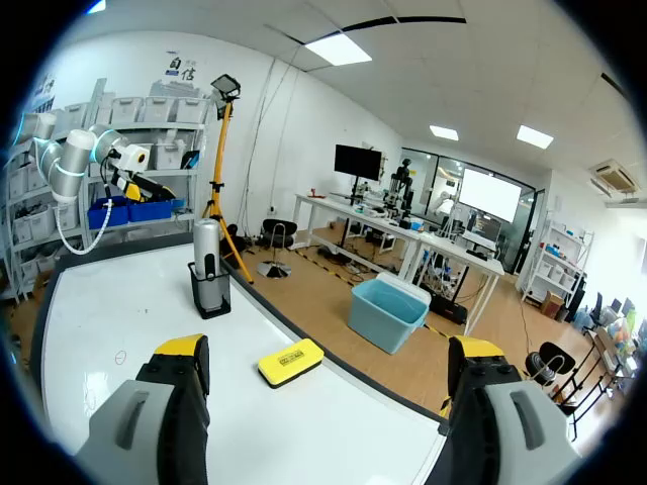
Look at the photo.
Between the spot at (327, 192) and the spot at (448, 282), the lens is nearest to the spot at (448, 282).
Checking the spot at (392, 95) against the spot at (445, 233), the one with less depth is the spot at (445, 233).
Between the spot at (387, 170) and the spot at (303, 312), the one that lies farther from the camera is the spot at (387, 170).
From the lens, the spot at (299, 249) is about 9.5 ft away.
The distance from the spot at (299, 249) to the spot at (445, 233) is 6.3 ft.
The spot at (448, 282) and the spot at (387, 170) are 11.9 ft apart.
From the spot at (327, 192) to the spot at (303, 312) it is 8.6 ft.
